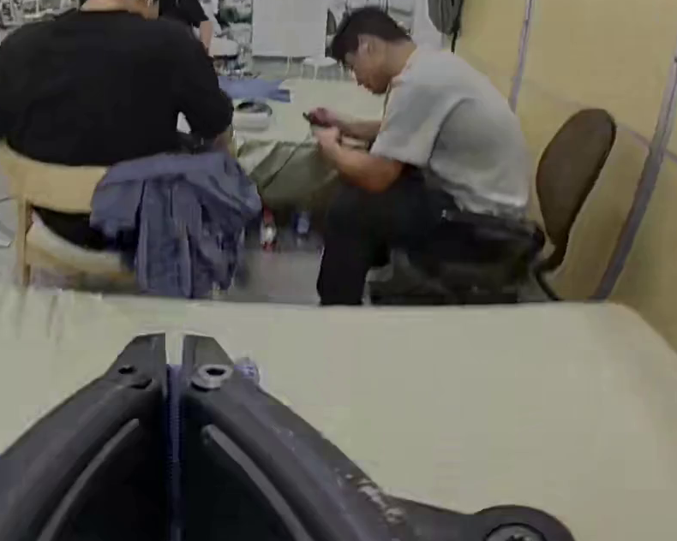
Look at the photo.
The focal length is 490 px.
> From the camera, how far is the surface at (415, 424), in centimeters? Just the number.
73.3
> Give me the range from the camera to the surface at (187, 183). Report lengths in centimeters. Just the number.
89.1
> How far from the camera would you say the surface at (321, 313) is, in centimeters? Just the number.
93.1
> For my depth test, please say which of the surface at (410, 77) and the surface at (395, 491) is the farther object.
surface at (410, 77)
> Check whether the distance from the camera to the surface at (551, 121) exceeds 90 cm.
Yes.
> Estimate, in the real 3D scene, the distance from the surface at (187, 183) to the surface at (395, 491). Report lengths in centimeters. Just the number.
65.1
> Kindly provide the distance between the surface at (415, 424) and the surface at (321, 313). Report lengths in centimeters. Just the number.
29.2
